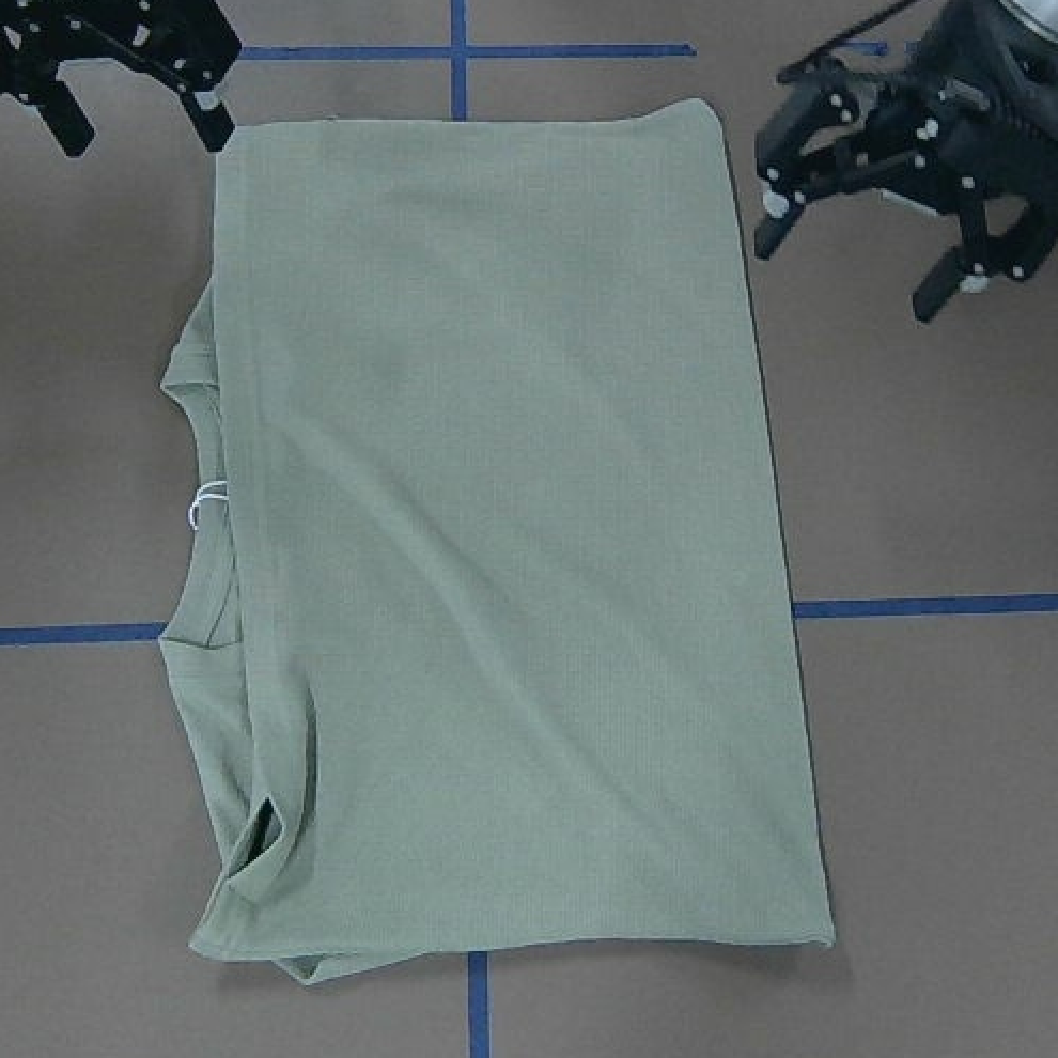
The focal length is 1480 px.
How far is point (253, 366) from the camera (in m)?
0.873
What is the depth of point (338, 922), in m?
0.746
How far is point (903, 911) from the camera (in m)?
0.779
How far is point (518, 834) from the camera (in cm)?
77.8
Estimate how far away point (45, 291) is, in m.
0.915
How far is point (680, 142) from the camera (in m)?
0.949
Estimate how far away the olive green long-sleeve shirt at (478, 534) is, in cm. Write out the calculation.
Real span ≈ 35.0 cm
Edge pixels: (174, 557), (781, 512)
Span in the image = √((781 - 174)² + (557 - 512)²) = 609 px
Depth = focal length · real span / span in the image = 1480 · 35.0 / 609 = 85.1 cm
